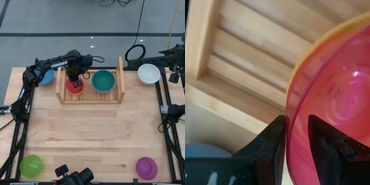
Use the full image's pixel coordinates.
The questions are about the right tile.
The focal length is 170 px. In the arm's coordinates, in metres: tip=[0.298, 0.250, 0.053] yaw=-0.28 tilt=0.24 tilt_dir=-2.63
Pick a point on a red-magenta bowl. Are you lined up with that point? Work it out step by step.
Red-magenta bowl: at (366, 92)
Spot straight below the gripper: (303, 102)
Offset right in the image ≈ 0.051 m
Offset up in the image ≈ 0.004 m
Image right, in the arm's axes = (cos(yaw), sin(yaw)) = (cos(-0.28), sin(-0.28)) = (0.961, -0.276)
Image up, in the arm's axes = (-sin(yaw), cos(yaw)) = (0.276, 0.961)
Move = offset right × image right + offset up × image up = 0.051 × (0.961, -0.276) + 0.004 × (0.276, 0.961) = (0.050, -0.010) m
Target = tip + move = (0.298, 0.250) + (0.050, -0.010) = (0.348, 0.240) m
Distance to move = √(0.050² + (-0.010)²) = 0.051 m
Lined up (within 0.02 m)? 0.051 ≥ 0.02, so no
